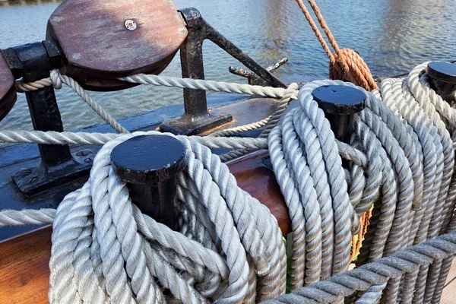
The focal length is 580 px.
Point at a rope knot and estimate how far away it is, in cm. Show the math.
Pixel: (351, 69)
Endpoints: (333, 55), (378, 87)
Size in the image = √((378 - 333)² + (87 - 55)²) = 55 px
Actual size ≈ 14.8 cm
Depth = focal length × actual size / size in the image = 580 × 14.8 / 55 = 156.1 cm
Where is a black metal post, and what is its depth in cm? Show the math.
Pixel: (196, 71)
Endpoints: (194, 134), (213, 29)
Size in the image = √((213 - 194)² + (134 - 29)²) = 107 px
Actual size ≈ 25.1 cm
Depth = focal length × actual size / size in the image = 580 × 25.1 / 107 = 136.1 cm
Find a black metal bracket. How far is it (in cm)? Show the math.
Pixel: (45, 120)
Endpoints: (31, 44), (55, 185)
Size in the image = √((55 - 31)² + (185 - 44)²) = 143 px
Actual size ≈ 26.4 cm
Depth = focal length × actual size / size in the image = 580 × 26.4 / 143 = 107.1 cm
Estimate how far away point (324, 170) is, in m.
0.761
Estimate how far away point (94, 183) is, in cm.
67.7
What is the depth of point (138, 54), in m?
1.062
